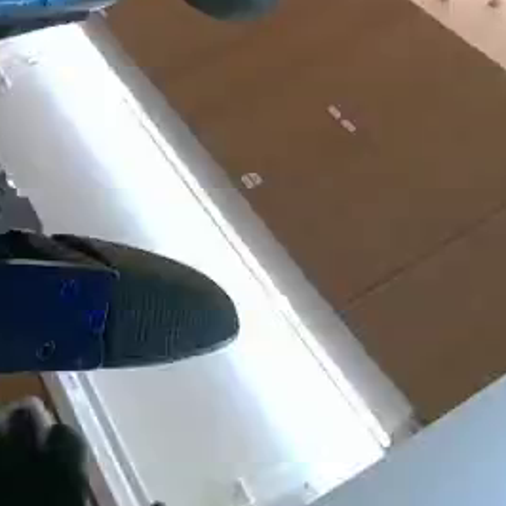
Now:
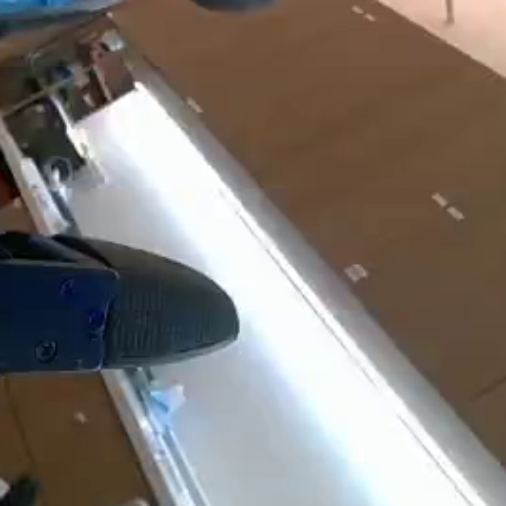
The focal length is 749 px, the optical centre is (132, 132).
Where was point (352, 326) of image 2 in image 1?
[246, 232]
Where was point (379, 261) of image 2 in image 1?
[274, 170]
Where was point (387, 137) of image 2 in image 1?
[288, 50]
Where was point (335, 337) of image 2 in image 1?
[229, 243]
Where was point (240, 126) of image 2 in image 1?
[145, 33]
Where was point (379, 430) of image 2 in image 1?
[265, 330]
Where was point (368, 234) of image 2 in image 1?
[265, 145]
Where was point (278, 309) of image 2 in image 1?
[176, 215]
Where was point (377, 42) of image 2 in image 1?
out of view
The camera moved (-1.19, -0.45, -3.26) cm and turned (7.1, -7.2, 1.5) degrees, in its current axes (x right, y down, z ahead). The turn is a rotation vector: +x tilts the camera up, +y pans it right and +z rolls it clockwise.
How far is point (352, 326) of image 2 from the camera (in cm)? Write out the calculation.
Match in image 1: (246, 232)
Lens distortion: small
Without the rotation = (246, 232) rotated by (-7.1, 7.2, -1.5) degrees = (353, 328)
Disparity in y = 328 - 326 = 2 px, too small to triangulate
Depth by eye ≈ 195.6 cm
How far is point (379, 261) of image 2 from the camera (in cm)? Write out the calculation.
Match in image 1: (274, 170)
Lens distortion: small
Without the rotation = (274, 170) rotated by (-7.1, 7.2, -1.5) degrees = (380, 262)
Disparity in x = 380 - 379 = 1 px, too small to triangulate
Depth by eye ≈ 205.6 cm
